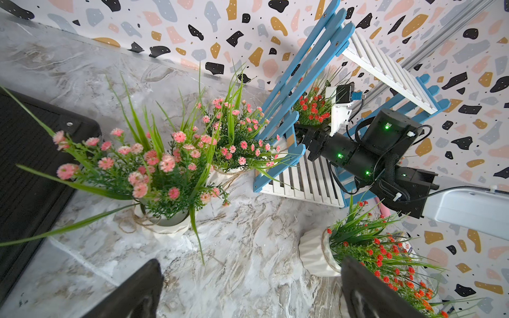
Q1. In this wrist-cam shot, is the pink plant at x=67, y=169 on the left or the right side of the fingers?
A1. left

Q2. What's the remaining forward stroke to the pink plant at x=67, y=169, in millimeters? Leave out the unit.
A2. 47

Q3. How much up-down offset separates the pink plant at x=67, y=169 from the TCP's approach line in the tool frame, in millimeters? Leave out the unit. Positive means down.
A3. -29

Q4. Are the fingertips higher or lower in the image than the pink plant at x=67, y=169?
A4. lower

